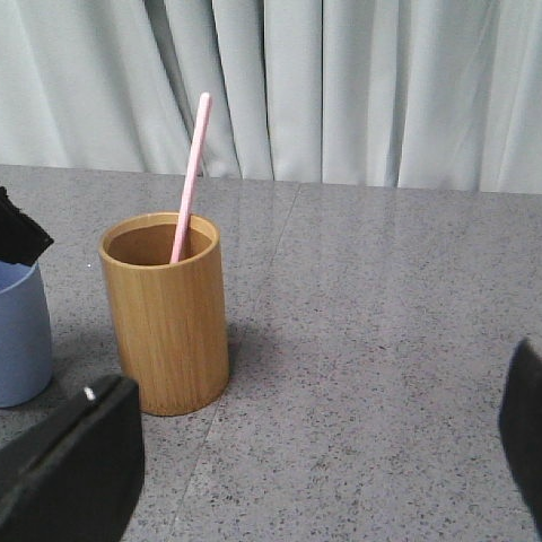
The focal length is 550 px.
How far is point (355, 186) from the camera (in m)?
0.792
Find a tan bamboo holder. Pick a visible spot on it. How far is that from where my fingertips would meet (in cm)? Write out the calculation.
Where the fingertips would meet: at (321, 410), depth ≈ 11.7 cm
Tan bamboo holder: at (166, 311), depth ≈ 36.8 cm
Ahead = object depth - fingertip depth = 36.8 - 11.7 = 25.1 cm
Right of the fingertips ≈ -9.6 cm
Down from the fingertips ≈ 0.3 cm
Distance = sqrt(ahead^2 + right^2 + down^2) = sqrt(25.1^2 + (-9.6)^2 + 0.3^2) = 26.9 cm
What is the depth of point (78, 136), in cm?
81.9
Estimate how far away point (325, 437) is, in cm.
39.8
